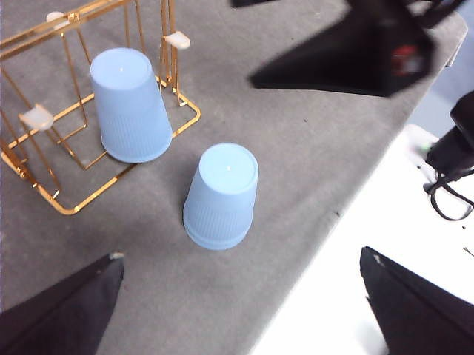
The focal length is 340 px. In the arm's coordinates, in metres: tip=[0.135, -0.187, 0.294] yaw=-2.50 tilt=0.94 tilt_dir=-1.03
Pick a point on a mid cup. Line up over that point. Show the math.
Mid cup: pixel (129, 103)
Spot straight below the gripper: (210, 349)
Error right in the image ≈ -0.094 m
Error up in the image ≈ 0.198 m
Image right, in the arm's axes = (cos(yaw), sin(yaw)) = (cos(-2.50), sin(-2.50)) = (-0.801, -0.598)
Image up, in the arm's axes = (-sin(yaw), cos(yaw)) = (0.598, -0.801)
Move = error right × image right + error up × image up = -0.094 × (-0.801, -0.598) + 0.198 × (0.598, -0.801) = (0.194, -0.102) m
Goal = tip + move = (0.135, -0.187) + (0.194, -0.102) = (0.329, -0.289) m
Distance to move = √(0.194² + (-0.102)²) = 0.219 m
Lined up before moving (within 0.02 m)? 0.219 ≥ 0.02, so no
